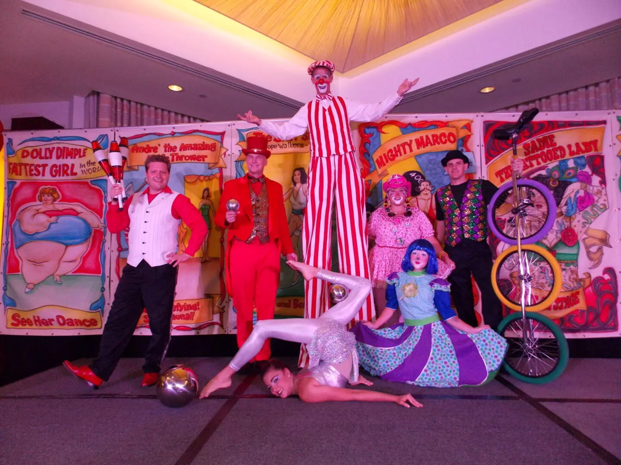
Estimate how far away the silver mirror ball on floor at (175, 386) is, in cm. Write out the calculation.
Endpoints: (177, 364), (177, 407)
Actual size ≈ 28.4 cm
Apparent size = 407 - 364 = 43 px
Focal length ≈ 380 px
Distance from the camera = focal length · actual size / apparent size = 380 · 28.4 / 43 = 251.0 cm
